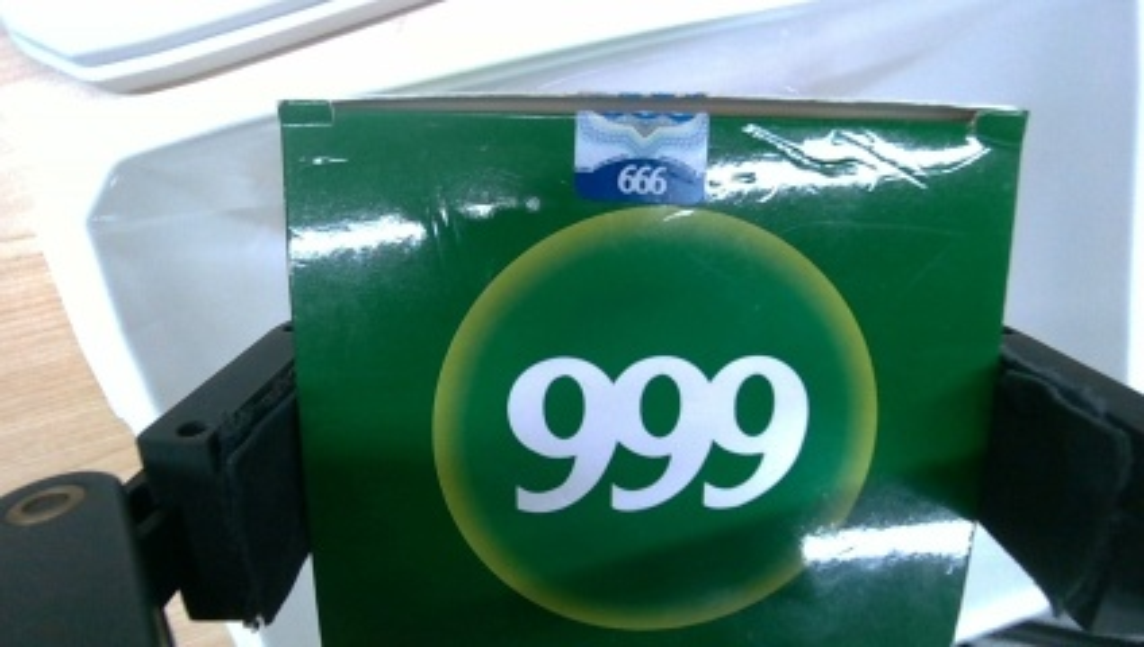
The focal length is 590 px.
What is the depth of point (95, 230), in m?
0.110
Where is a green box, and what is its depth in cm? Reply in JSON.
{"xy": [648, 297], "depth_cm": 7.1}
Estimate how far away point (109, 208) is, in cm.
11.3
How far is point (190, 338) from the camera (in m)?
0.230
